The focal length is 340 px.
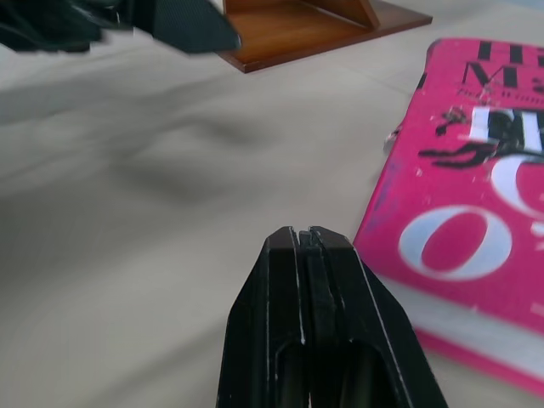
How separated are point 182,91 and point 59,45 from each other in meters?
0.166

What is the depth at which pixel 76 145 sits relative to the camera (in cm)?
24.9

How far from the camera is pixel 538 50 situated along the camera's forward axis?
21.7 centimetres

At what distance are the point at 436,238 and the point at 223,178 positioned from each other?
5.37 inches

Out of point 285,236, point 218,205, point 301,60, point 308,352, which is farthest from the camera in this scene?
point 301,60

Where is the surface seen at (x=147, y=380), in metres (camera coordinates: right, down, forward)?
(-0.048, 0.071, 0.133)

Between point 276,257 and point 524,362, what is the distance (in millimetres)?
85

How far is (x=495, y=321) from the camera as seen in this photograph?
9.8 centimetres

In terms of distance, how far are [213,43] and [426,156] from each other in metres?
0.114

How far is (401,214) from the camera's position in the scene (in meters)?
0.125

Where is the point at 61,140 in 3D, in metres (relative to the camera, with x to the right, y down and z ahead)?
(-0.157, -0.048, 0.254)

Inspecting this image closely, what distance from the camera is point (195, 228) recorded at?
18.8 centimetres

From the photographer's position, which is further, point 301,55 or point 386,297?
point 301,55

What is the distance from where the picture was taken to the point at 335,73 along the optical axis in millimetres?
334

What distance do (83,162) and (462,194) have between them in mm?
232

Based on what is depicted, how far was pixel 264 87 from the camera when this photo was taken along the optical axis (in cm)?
31.2

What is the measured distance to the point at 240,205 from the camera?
0.658 ft

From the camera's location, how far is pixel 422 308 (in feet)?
0.340

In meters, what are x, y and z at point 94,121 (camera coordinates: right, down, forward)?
(-0.141, -0.068, 0.273)

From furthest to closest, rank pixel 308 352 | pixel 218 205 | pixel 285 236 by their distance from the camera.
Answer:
pixel 218 205 → pixel 285 236 → pixel 308 352

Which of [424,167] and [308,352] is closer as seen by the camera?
[308,352]

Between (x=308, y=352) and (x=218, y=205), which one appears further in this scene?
(x=218, y=205)

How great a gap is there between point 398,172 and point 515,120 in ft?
0.252
